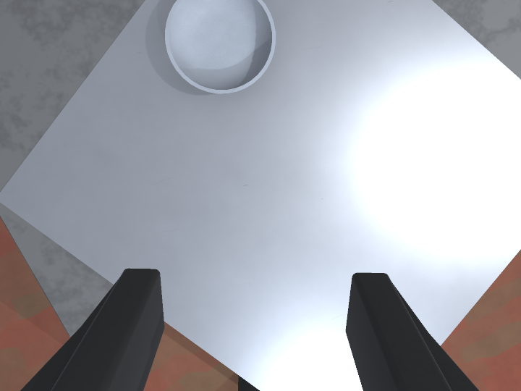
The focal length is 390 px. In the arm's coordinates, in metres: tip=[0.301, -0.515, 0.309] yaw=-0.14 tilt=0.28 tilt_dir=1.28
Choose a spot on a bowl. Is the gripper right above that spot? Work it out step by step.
Bowl: at (220, 43)
Spot straight below the gripper: (245, 200)
Offset right in the picture ≈ -0.024 m
Offset up in the picture ≈ 0.134 m
Picture right, in the arm's axes = (cos(yaw), sin(yaw)) = (cos(-0.14), sin(-0.14)) = (0.990, -0.140)
Picture up, in the arm's axes = (-sin(yaw), cos(yaw)) = (0.140, 0.990)
Move = offset right × picture right + offset up × picture up = -0.024 × (0.990, -0.140) + 0.134 × (0.140, 0.990) = (-0.005, 0.136) m
New position = tip + move = (0.301, -0.515) + (-0.005, 0.136) = (0.296, -0.379) m
Distance to move = √((-0.005)² + 0.136²) = 0.136 m
Lined up (within 0.02 m)? 0.136 ≥ 0.02, so no
